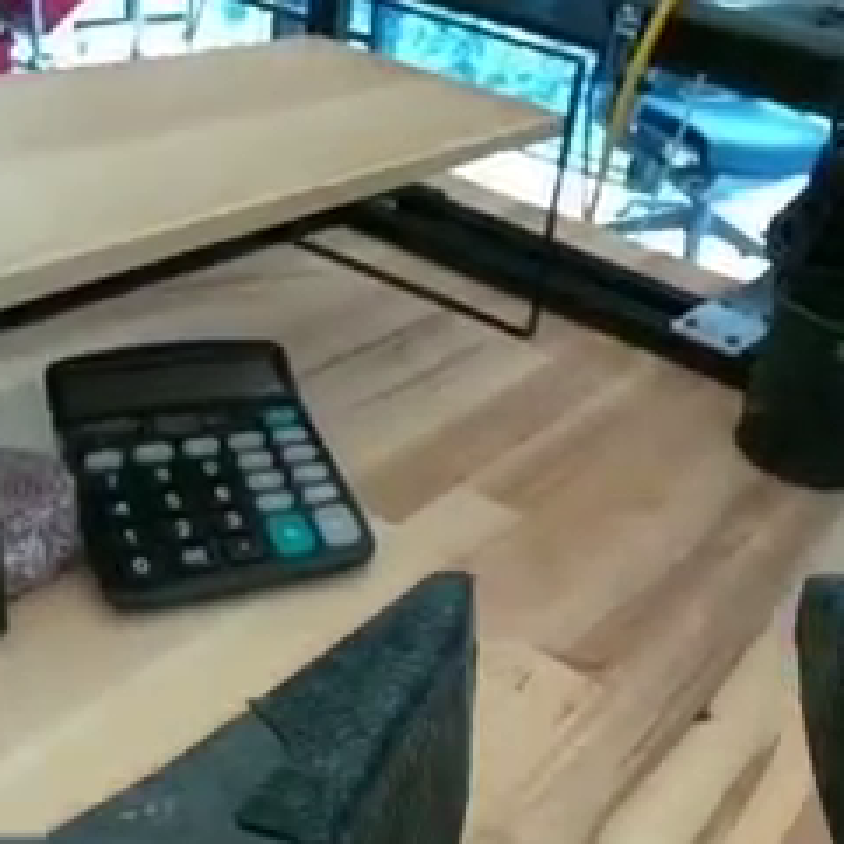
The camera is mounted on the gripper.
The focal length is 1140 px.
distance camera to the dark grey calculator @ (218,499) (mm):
506
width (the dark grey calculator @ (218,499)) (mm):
114
